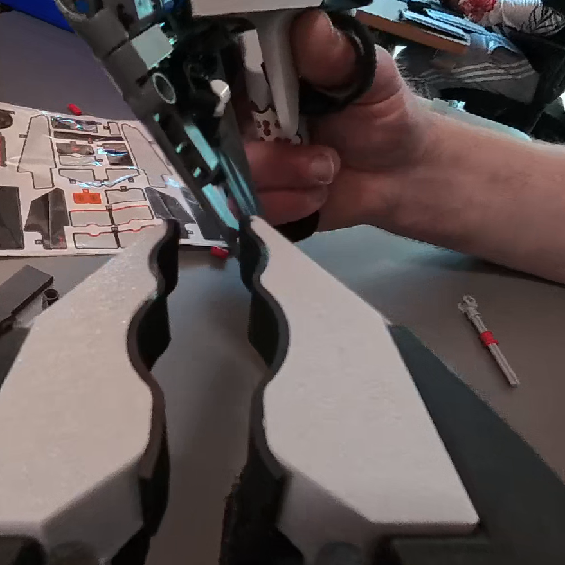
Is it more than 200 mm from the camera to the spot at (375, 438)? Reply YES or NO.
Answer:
NO
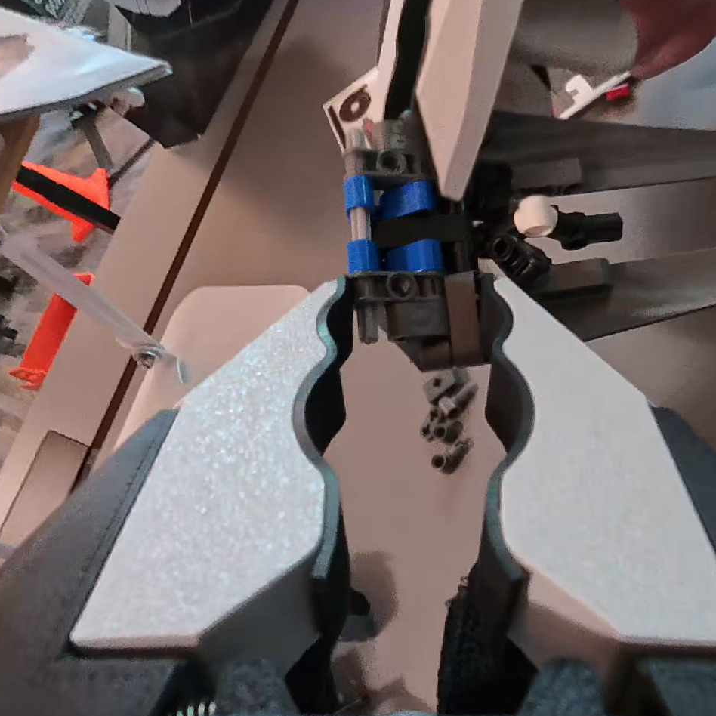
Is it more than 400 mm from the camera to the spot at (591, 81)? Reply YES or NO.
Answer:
NO
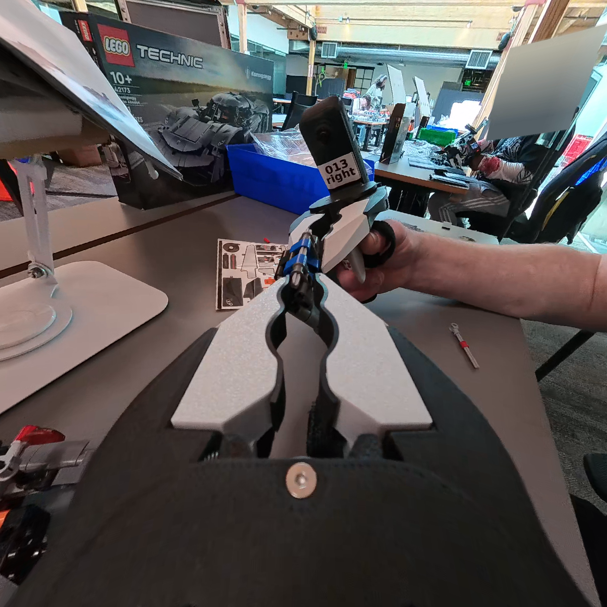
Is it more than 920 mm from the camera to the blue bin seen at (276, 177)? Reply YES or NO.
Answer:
NO
